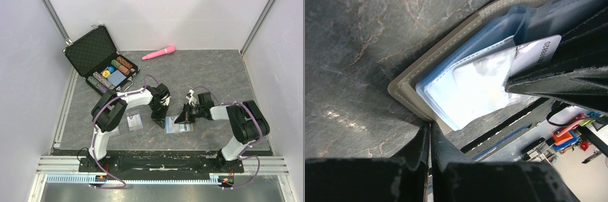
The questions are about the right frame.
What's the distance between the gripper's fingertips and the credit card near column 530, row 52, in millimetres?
Looks like 88 millimetres.
